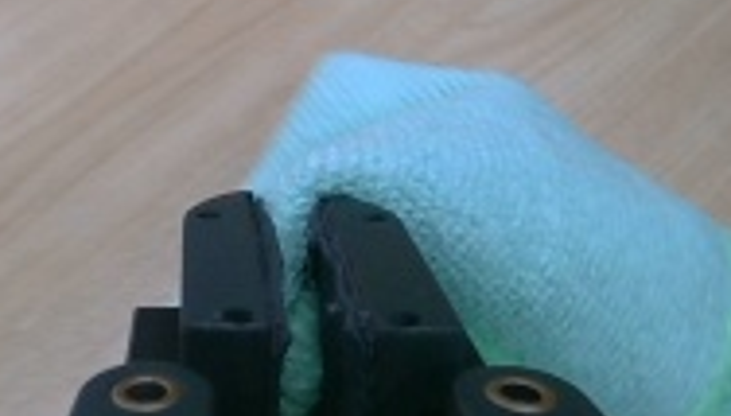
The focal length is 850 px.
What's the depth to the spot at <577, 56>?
24.7 cm.
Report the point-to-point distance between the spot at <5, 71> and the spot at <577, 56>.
15.4 cm.
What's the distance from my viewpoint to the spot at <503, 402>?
7.9 cm.
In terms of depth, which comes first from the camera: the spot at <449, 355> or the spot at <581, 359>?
The spot at <449, 355>.
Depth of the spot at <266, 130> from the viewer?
21.4 cm.
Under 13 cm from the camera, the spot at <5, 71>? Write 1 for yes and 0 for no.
0
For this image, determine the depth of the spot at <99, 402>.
7.2 cm.
